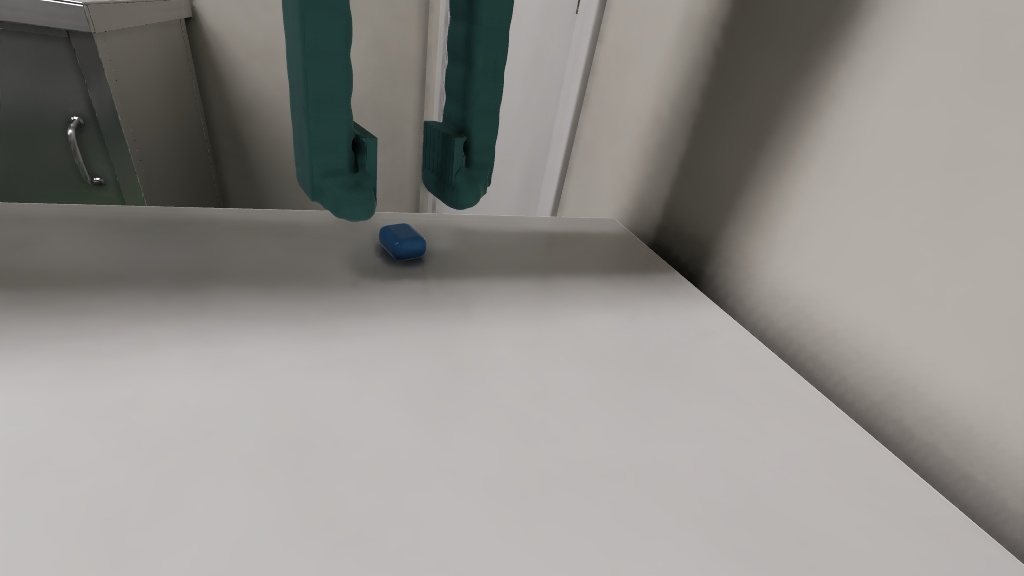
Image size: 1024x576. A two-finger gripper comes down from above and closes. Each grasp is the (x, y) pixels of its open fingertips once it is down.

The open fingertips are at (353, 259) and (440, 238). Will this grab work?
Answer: Yes

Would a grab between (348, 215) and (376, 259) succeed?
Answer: No

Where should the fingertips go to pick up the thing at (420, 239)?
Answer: [[368, 255], [429, 242]]

